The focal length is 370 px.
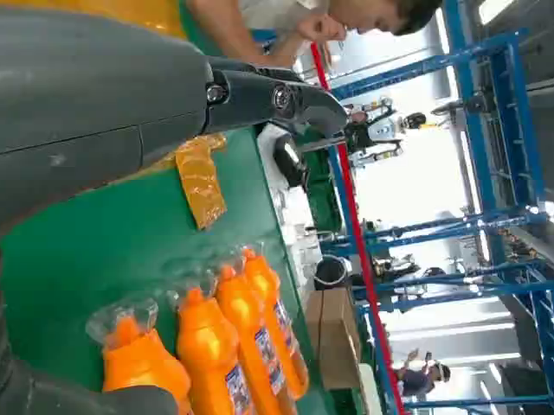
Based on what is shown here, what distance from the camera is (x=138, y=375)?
311 mm

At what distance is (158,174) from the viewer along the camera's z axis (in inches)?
19.42

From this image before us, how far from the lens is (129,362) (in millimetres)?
313

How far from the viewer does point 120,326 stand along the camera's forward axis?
0.314 metres

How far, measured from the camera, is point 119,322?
31.5 centimetres

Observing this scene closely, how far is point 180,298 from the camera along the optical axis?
17.30 inches
